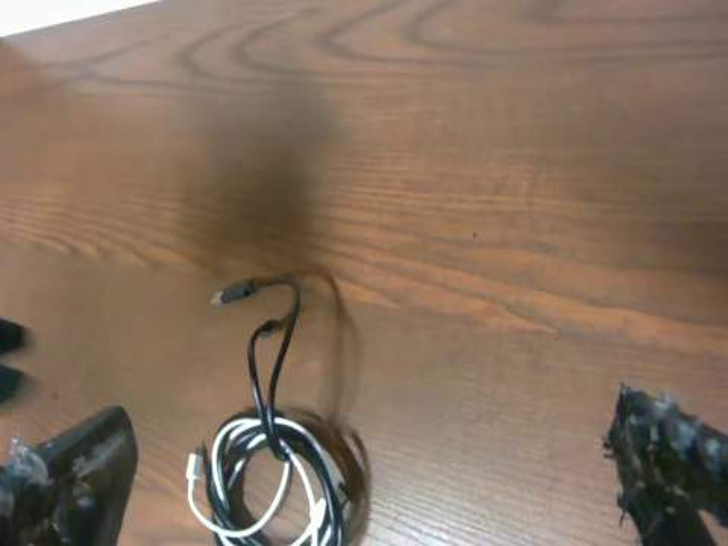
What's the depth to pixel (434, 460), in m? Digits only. 0.310
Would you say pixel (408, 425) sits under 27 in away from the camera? yep
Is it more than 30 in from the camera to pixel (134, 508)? nope
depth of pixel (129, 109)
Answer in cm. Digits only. 57.8
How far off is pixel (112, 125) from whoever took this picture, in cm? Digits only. 58.4
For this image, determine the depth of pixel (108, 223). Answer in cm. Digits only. 52.8
